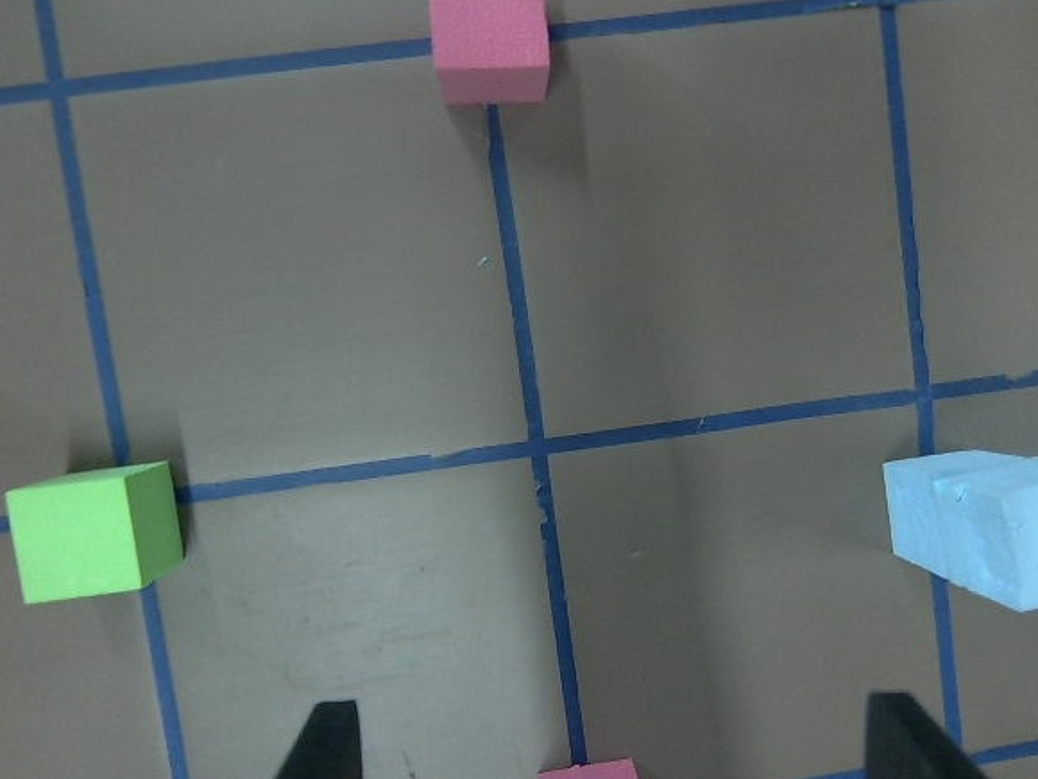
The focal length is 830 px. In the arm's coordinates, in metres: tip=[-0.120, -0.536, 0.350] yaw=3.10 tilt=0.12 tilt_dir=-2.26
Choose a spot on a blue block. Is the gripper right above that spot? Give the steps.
Blue block: at (1013, 529)
Spot straight below the gripper: (527, 501)
Offset right in the picture: about 0.237 m
Offset up in the picture: about -0.007 m
Picture right, in the arm's axes = (cos(yaw), sin(yaw)) = (cos(3.10), sin(3.10)) = (-0.999, 0.042)
Picture up, in the arm's axes = (-sin(yaw), cos(yaw)) = (-0.042, -0.999)
Move = offset right * picture right + offset up * picture up = 0.237 * (-0.999, 0.042) + (-0.007) * (-0.042, -0.999) = (-0.236, 0.017) m
Target = tip + move = (-0.120, -0.536) + (-0.236, 0.017) = (-0.356, -0.519) m
Distance to move = sqrt((-0.236)^2 + 0.017^2) = 0.237 m
Lined up (within 0.02 m)? 0.237 >= 0.02, so no
